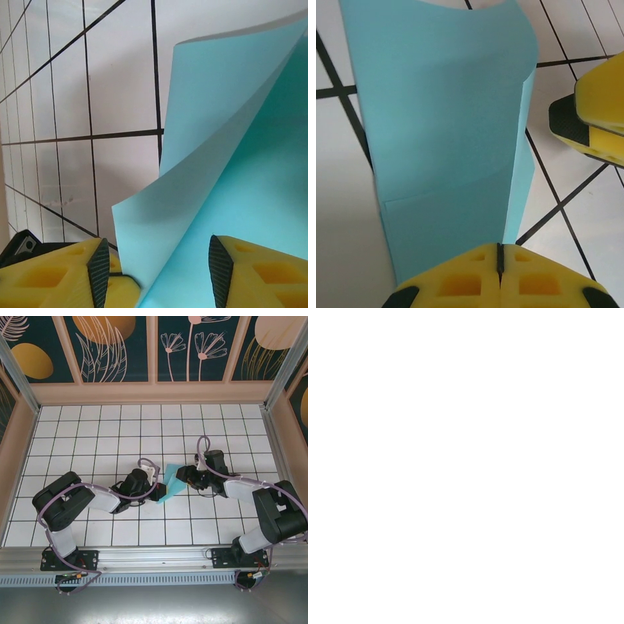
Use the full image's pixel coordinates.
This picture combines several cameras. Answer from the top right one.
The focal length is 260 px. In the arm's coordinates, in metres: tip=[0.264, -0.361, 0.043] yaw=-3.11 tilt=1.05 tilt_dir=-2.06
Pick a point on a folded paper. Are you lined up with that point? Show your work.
Folded paper: pixel (444, 133)
Spot straight below the gripper: (450, 260)
Offset right in the picture ≈ -0.009 m
Offset up in the picture ≈ 0.061 m
Picture right, in the arm's axes = (cos(yaw), sin(yaw)) = (cos(-3.11), sin(-3.11)) = (-1.000, -0.032)
Picture up, in the arm's axes = (-sin(yaw), cos(yaw)) = (0.032, -1.000)
Move = offset right × picture right + offset up × picture up = -0.009 × (-1.000, -0.032) + 0.061 × (0.032, -1.000) = (0.011, -0.061) m
New position = tip + move = (0.264, -0.361) + (0.011, -0.061) = (0.275, -0.422) m
Length of the move = √(0.011² + (-0.061)²) = 0.062 m
Lined up (within 0.02 m)? 0.062 ≥ 0.02, so no
